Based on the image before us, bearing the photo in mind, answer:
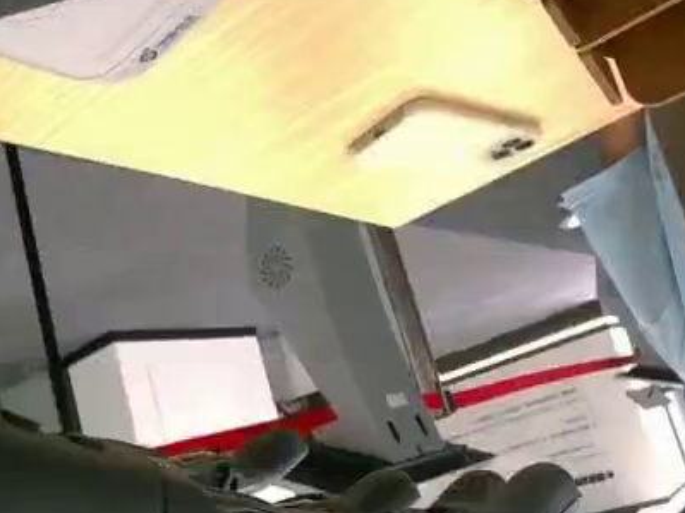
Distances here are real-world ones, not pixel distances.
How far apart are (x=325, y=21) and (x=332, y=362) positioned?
44.83 inches

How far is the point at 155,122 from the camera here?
447 mm

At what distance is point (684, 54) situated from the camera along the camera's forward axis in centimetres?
24.5

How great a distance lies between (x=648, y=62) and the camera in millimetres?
252

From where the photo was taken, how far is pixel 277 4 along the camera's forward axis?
37.6cm

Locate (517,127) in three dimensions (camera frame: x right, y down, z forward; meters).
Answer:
(0.139, -0.101, 0.585)

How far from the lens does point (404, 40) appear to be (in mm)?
437

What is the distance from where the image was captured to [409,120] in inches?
20.33

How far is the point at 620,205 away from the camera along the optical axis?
891mm

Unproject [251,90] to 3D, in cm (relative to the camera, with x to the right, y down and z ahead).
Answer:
(-5.2, -9.6, 44.3)

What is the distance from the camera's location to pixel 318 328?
1510 mm

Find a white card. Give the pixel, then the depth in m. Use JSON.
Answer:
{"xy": [105, 23], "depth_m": 0.317}
